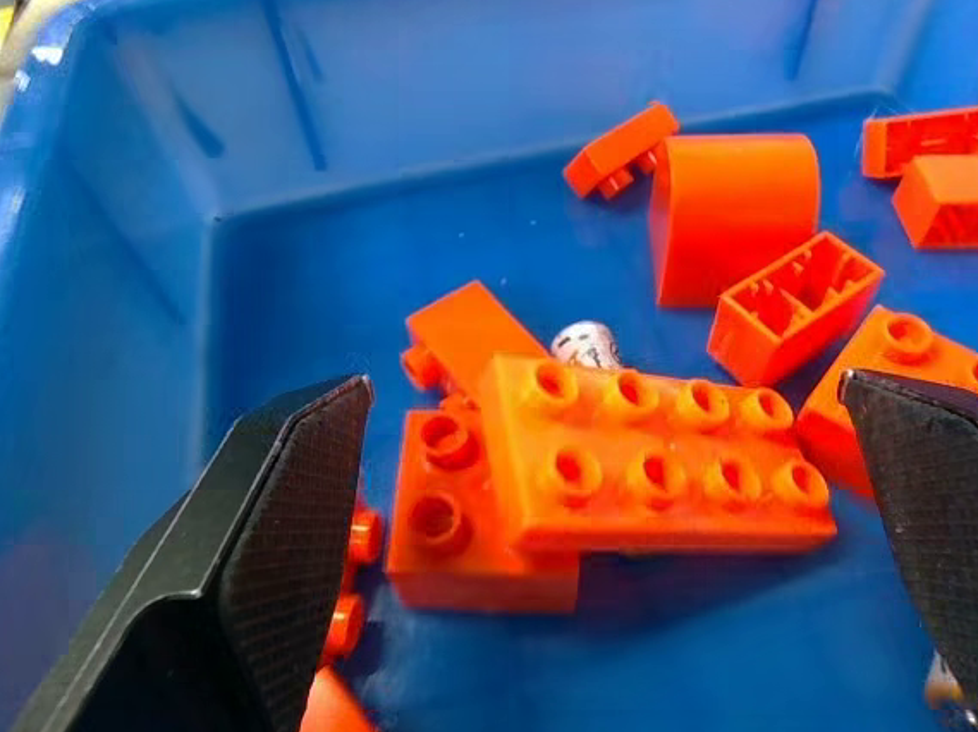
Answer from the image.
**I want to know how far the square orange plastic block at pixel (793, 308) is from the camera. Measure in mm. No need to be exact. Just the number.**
148

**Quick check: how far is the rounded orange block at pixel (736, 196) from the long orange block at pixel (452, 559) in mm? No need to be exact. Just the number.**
105

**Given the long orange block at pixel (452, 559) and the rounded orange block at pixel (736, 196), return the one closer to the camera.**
long orange block

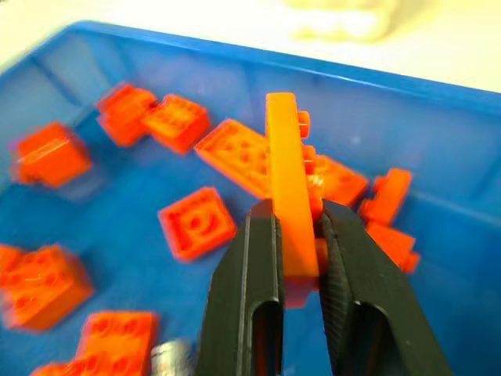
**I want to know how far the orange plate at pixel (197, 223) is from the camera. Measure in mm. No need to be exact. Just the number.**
170

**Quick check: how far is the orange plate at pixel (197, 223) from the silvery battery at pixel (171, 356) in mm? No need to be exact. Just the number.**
65

